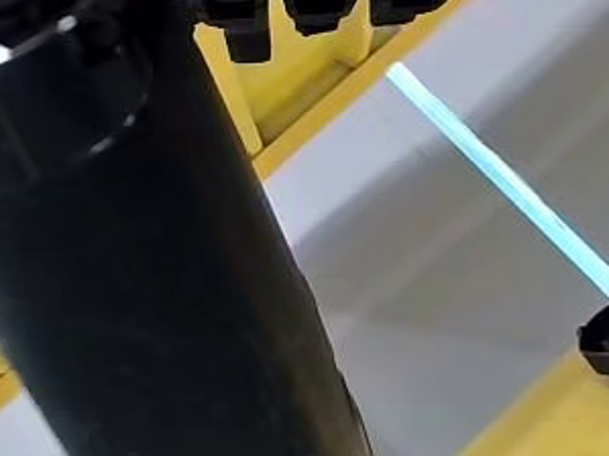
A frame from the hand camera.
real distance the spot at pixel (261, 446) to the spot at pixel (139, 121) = 4.5 centimetres
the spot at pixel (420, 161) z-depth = 84.3 centimetres
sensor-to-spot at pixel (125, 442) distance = 7.5 centimetres
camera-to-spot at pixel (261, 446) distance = 8.1 centimetres
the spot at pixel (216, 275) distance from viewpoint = 7.1 centimetres
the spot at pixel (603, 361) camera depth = 46.9 centimetres
